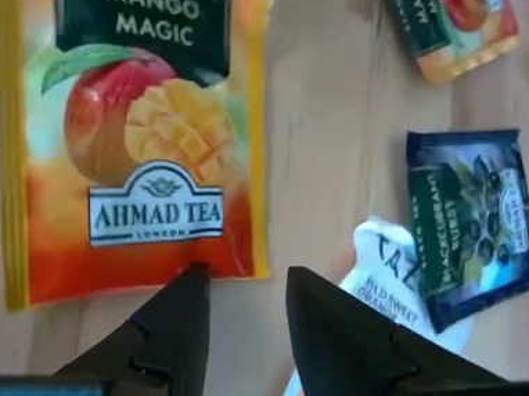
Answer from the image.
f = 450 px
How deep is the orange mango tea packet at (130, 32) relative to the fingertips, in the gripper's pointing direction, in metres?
Still 0.012 m.
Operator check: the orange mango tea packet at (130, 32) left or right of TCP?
Left, I think.
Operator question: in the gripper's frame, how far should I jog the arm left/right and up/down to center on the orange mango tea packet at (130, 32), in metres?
It's 0.029 m to the left and 0.059 m up.
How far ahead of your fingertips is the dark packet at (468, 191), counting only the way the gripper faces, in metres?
0.056 m in the pointing direction.
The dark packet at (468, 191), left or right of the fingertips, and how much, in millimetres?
Estimate: 80 mm to the right.
